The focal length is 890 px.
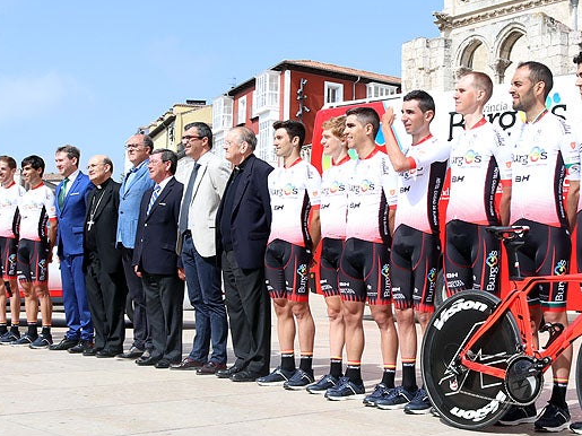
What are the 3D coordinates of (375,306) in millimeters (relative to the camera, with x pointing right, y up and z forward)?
(639, -668, 6659)

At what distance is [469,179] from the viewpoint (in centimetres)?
611

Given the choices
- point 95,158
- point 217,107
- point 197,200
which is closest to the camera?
point 197,200

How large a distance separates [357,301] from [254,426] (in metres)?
1.56

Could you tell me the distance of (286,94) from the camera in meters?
56.4

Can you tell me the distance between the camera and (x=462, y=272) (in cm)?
612

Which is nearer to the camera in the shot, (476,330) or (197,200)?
(476,330)

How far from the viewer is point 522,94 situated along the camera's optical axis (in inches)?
236

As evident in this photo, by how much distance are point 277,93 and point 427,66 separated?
20.3 m

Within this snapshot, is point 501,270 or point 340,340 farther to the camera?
point 340,340

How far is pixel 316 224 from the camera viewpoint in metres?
7.53

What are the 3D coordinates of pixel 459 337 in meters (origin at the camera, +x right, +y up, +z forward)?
(1.09, -0.77, 5.69)

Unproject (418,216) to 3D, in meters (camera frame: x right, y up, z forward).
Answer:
(0.92, 0.01, 6.37)

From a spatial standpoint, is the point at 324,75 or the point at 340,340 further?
the point at 324,75

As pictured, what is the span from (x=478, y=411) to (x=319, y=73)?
174ft

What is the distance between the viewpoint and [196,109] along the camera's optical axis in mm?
75127

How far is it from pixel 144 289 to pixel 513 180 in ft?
15.4

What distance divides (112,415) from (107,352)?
13.1 ft

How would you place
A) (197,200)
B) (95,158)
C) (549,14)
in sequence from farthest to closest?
(549,14), (95,158), (197,200)

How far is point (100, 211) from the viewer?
10162 millimetres

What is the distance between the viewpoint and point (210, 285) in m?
8.66

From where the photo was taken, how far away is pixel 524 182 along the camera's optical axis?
586 centimetres

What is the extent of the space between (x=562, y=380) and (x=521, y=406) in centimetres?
39
